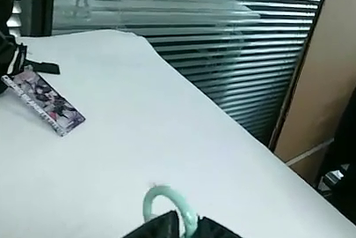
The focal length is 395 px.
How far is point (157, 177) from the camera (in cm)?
50.5
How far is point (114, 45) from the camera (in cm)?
75.8
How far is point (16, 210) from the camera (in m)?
0.406
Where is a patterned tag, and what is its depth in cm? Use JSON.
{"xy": [44, 99], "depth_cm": 52.8}
